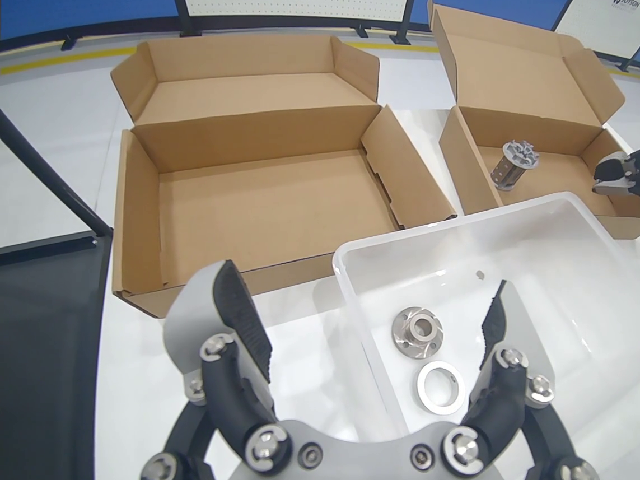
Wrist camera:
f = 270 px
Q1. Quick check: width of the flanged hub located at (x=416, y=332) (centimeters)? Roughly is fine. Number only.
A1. 6

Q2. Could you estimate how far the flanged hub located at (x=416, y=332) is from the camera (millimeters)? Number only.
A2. 284

